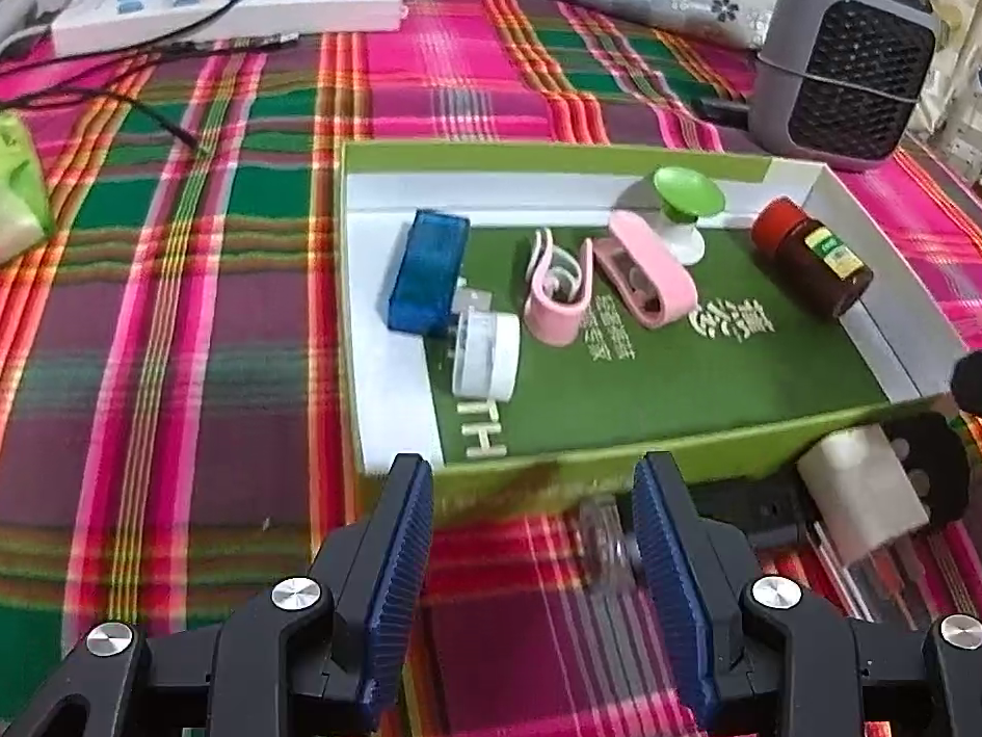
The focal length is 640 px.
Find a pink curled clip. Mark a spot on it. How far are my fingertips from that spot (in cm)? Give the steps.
Where the fingertips would meet: at (525, 472), depth ~ 13.1 cm
Pink curled clip: at (654, 286), depth ~ 23.1 cm
Forward = object depth - fingertip depth = 23.1 - 13.1 = 10.0 cm
Right of the fingertips ~ 4.7 cm
Down from the fingertips ~ -4.2 cm
Total distance = sqrt(forward**2 + right**2 + down**2) = sqrt(10.0**2 + 4.7**2 + (-4.2)**2) = 11.8 cm
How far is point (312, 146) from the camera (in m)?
0.293
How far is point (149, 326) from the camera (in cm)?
20.3
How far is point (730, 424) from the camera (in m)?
0.218
